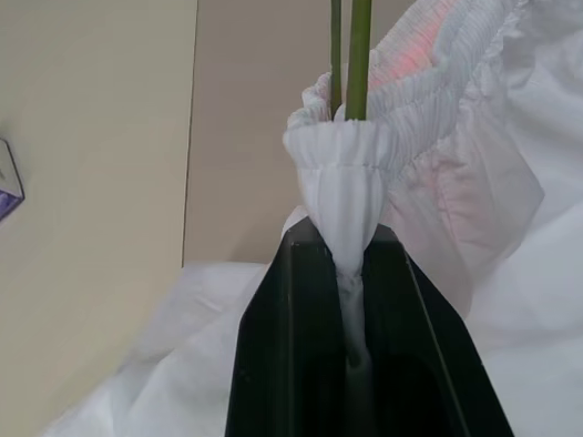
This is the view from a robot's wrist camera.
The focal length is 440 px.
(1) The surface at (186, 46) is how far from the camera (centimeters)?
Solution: About 38.6 cm
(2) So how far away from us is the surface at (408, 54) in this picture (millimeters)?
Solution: About 132 mm
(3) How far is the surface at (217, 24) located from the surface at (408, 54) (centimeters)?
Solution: About 29.4 cm
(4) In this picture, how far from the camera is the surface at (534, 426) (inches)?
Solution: About 7.7 in
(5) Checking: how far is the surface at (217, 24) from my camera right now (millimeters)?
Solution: About 380 mm
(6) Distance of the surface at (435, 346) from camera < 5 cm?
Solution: No
